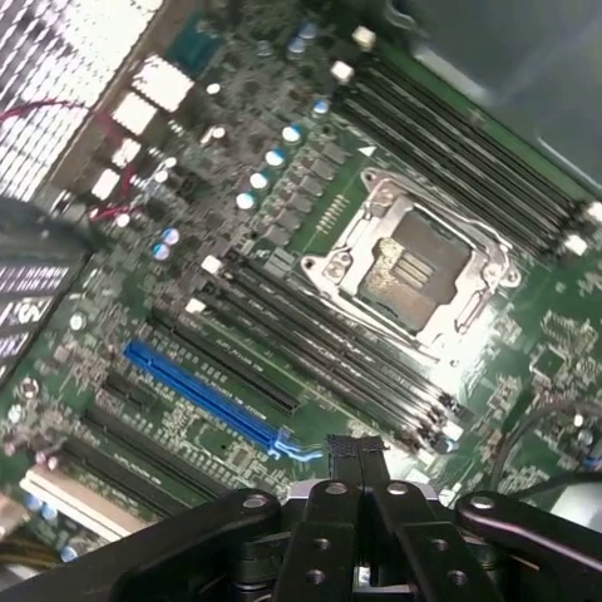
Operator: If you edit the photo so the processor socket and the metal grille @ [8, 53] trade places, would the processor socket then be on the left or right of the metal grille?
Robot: left
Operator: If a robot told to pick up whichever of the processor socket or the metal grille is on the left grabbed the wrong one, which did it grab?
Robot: the processor socket
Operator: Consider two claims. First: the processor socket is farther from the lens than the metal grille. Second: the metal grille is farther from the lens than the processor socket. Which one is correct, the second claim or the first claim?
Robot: the first claim
